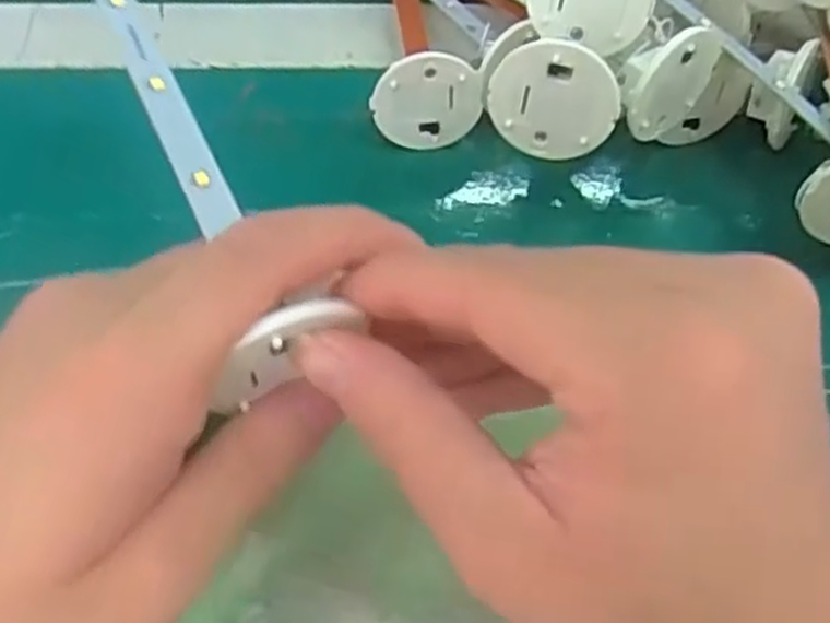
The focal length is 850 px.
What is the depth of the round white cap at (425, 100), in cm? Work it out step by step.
Opposite edges: (369, 100), (482, 100)
Physical size ≈ 4.0 cm
Apparent size = 482 - 369 = 113 px
Depth = focal length × physical size / apparent size = 850 × 4.0 / 113 = 30.1 cm
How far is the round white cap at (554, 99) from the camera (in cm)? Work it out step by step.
Opposite edges: (487, 99), (620, 99)
Physical size ≈ 4.0 cm
Apparent size = 620 - 487 = 133 px
Depth = focal length × physical size / apparent size = 850 × 4.0 / 133 = 25.6 cm
